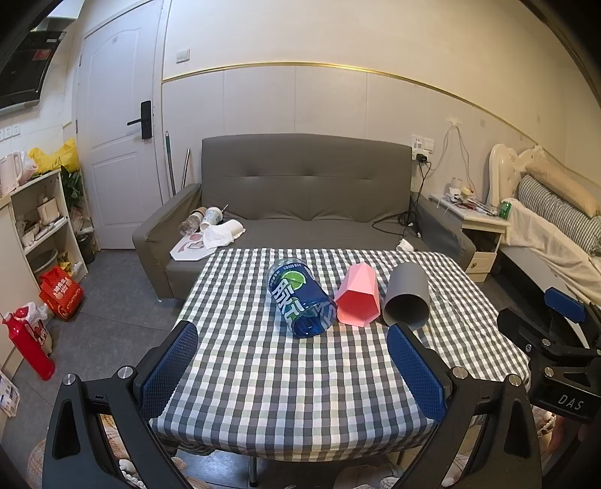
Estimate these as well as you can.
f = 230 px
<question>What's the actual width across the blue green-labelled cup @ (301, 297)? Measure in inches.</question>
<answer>around 2.4 in</answer>
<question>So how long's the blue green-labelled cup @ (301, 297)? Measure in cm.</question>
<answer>around 12.1 cm</answer>
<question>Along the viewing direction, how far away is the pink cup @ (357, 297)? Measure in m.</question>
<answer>around 0.302 m</answer>
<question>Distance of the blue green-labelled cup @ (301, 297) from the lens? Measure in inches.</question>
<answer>around 11.0 in</answer>
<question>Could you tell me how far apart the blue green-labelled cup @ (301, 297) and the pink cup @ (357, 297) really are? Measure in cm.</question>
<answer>around 8.1 cm</answer>
